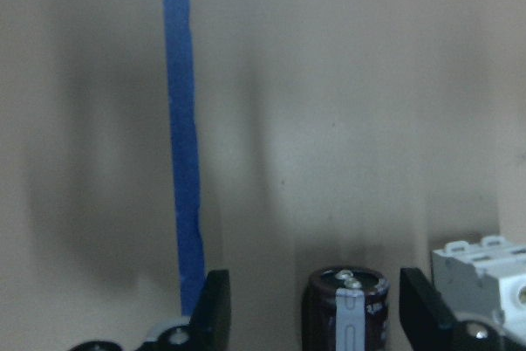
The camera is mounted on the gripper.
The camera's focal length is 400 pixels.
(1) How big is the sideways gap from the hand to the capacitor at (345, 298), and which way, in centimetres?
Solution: right: 1.0 cm
